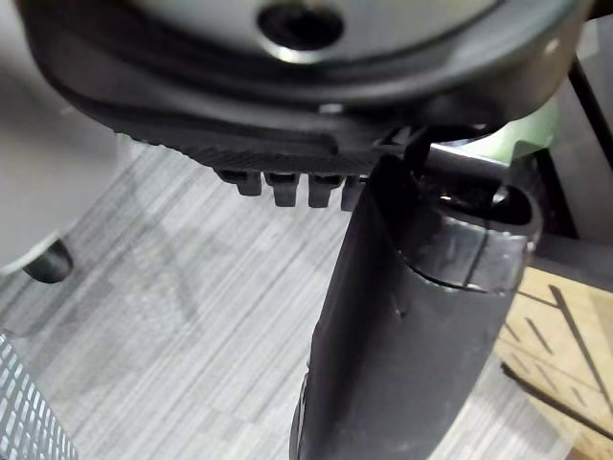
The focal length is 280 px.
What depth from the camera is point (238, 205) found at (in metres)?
0.632

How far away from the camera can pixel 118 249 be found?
0.579 metres

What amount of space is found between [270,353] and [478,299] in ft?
2.595

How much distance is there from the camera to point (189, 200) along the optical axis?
59.9 centimetres

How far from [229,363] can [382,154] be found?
0.776 m

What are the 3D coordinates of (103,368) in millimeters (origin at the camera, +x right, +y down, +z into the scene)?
(-469, 268, 627)

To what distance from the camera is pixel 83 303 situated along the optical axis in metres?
0.581

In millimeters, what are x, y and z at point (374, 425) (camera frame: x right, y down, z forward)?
(12, 37, 59)

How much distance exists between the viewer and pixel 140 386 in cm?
66.5

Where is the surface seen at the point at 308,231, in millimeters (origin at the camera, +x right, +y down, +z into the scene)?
(-24, -35, 708)

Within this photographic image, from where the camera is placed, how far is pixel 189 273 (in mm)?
637

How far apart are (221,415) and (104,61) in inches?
35.24

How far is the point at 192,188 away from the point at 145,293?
249 mm

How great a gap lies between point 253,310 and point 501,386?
78.3cm

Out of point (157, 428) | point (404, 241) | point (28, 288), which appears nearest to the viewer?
point (404, 241)

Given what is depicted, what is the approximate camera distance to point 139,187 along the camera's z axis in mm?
564

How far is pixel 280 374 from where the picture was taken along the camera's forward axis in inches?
31.70

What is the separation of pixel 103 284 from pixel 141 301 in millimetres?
77

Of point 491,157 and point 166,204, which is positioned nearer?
point 491,157

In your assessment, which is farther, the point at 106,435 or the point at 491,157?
the point at 106,435

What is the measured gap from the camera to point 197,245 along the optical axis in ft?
2.059

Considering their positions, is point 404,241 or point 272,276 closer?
point 404,241

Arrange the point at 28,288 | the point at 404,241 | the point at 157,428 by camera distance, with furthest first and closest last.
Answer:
the point at 157,428
the point at 28,288
the point at 404,241
